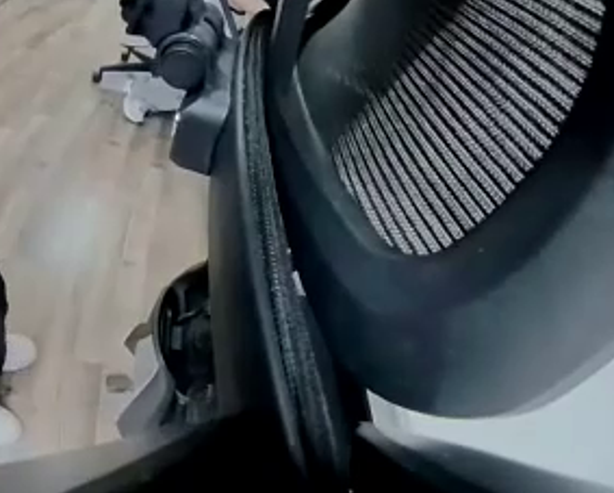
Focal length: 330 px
Where along the depth axis is the spot at pixel (24, 350), counting from the camera (millimetres)?
Answer: The camera is separated from the spot at pixel (24, 350) by 747mm.
Given the spot at pixel (18, 276) and the spot at pixel (194, 218), return the one farther from the camera.
Answer: Of the spot at pixel (18, 276) and the spot at pixel (194, 218), the one with the larger depth is the spot at pixel (194, 218).
Work out how far the spot at pixel (46, 372) is from the camera's viewpoint. Use millimetres.
Answer: The camera is separated from the spot at pixel (46, 372) by 756mm.
From the camera, how far is the spot at pixel (96, 435) (millimetres)?
Answer: Along the camera's viewing axis, the spot at pixel (96, 435) is 745mm out.
If I'm looking through this camera, how far away is the spot at pixel (16, 322) (millimetres)?
Answer: The depth of the spot at pixel (16, 322) is 775mm.
Estimate the distance from the camera to the spot at pixel (83, 222). Use millimetres.
Answer: The distance from the camera to the spot at pixel (83, 222) is 1087mm.
Say how far the spot at pixel (96, 435) is from the spot at pixel (83, 222). Use millimetres.
Answer: distance from the spot at pixel (96, 435) to the spot at pixel (83, 222) is roughly 753mm
